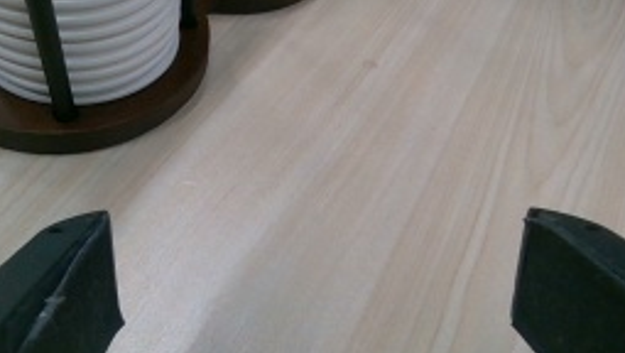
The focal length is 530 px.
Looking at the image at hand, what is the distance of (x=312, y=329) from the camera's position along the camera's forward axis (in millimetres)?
156

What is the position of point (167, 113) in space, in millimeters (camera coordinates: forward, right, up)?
(189, -52, 22)

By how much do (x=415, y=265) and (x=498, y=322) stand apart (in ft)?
0.10

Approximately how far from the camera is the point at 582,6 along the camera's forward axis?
29.4cm

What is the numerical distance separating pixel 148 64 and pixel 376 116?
0.293 ft

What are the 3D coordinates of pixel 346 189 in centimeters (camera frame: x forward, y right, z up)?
(18.9, 1.2, -0.5)

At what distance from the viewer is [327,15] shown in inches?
9.75

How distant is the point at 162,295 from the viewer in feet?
0.50

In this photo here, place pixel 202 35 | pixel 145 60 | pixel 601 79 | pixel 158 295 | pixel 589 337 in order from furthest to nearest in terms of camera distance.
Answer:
pixel 601 79, pixel 202 35, pixel 145 60, pixel 158 295, pixel 589 337

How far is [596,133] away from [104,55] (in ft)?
0.65

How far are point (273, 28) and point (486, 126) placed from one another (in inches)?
3.88

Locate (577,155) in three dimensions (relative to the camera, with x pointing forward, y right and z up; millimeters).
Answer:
(224, 106, 8)

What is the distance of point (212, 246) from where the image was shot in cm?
16.5

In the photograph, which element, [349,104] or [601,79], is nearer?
[349,104]

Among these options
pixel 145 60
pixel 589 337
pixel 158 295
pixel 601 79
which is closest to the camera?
pixel 589 337

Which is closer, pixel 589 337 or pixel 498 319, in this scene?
pixel 589 337

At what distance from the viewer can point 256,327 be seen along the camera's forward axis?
0.15 metres

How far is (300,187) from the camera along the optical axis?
186 millimetres

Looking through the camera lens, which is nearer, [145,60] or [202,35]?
[145,60]

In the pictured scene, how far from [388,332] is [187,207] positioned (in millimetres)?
75

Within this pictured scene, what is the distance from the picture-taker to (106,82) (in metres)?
0.17

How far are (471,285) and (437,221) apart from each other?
25 mm

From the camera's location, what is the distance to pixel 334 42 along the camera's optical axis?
0.24m
